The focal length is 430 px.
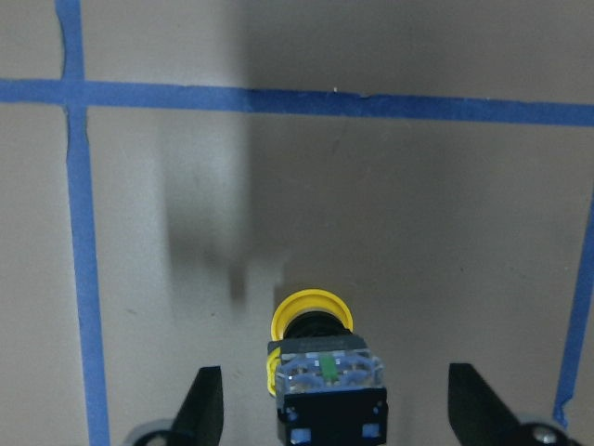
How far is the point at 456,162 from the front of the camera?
0.643 feet

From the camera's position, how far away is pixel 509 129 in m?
0.194

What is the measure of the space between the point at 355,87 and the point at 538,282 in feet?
0.427

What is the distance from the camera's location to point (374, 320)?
0.692ft

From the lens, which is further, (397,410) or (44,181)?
(397,410)

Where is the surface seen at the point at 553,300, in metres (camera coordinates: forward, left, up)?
(0.216, -0.124, -0.039)

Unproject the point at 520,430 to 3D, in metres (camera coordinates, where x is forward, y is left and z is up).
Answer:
(0.102, -0.051, -0.049)

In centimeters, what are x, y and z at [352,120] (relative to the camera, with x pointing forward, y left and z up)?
(18.9, -2.1, 4.4)

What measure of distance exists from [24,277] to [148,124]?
88mm

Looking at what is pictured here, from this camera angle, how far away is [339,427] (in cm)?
13.0

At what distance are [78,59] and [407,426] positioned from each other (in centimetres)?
23.1

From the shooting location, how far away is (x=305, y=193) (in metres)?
0.194

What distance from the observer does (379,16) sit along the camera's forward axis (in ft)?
0.586

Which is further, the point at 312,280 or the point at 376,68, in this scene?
the point at 312,280

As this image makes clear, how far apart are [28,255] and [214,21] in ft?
0.422

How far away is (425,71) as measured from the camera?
7.31 inches

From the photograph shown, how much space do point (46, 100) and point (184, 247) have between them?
82mm

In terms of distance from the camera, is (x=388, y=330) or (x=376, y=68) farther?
(x=388, y=330)

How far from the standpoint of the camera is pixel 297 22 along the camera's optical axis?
0.580 feet

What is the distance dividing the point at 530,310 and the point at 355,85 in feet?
0.460

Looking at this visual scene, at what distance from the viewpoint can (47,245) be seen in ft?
0.625
